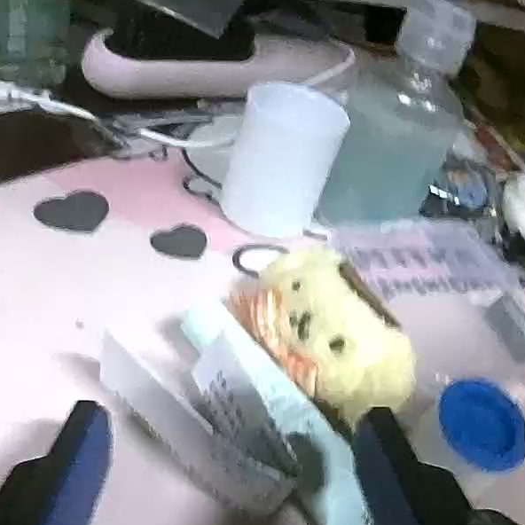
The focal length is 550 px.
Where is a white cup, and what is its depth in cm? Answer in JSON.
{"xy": [286, 168], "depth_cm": 19.3}
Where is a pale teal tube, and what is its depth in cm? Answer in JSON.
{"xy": [327, 470], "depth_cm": 13.5}
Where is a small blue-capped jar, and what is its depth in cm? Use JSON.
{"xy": [482, 427], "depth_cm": 12.7}
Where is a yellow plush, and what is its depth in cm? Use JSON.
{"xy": [336, 333], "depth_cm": 14.9}
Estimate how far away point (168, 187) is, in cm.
22.5
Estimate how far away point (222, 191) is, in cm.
23.2
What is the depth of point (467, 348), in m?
0.20
